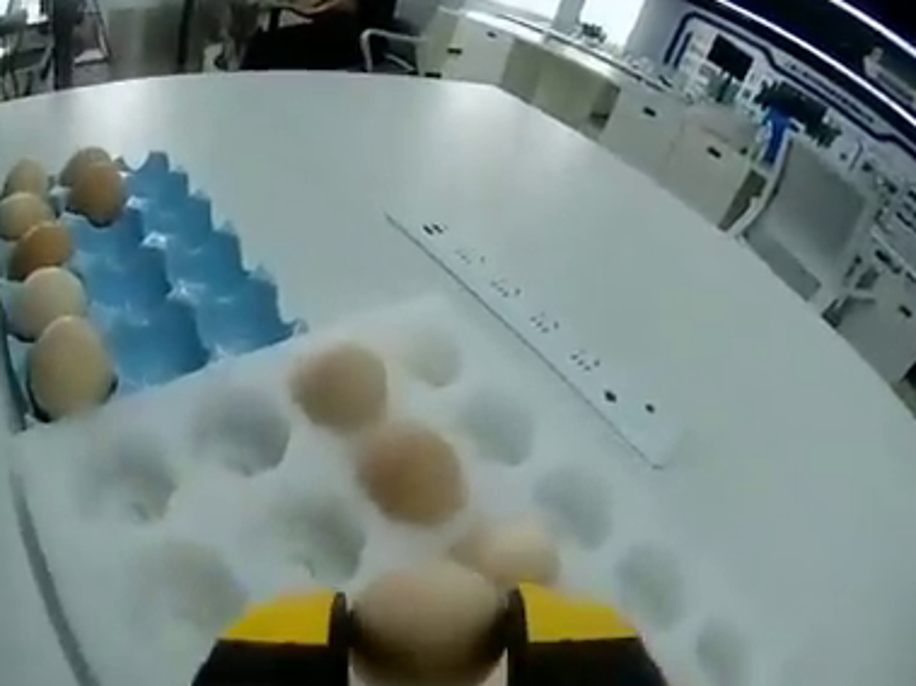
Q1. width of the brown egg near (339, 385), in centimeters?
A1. ~3.9 cm

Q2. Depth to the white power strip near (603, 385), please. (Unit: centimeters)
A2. ~33.4 cm

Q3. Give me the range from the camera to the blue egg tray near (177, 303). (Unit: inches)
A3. ~8.9 in

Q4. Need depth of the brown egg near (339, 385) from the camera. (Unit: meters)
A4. ~0.208 m

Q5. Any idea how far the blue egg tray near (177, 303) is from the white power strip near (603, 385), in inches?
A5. ~10.6 in

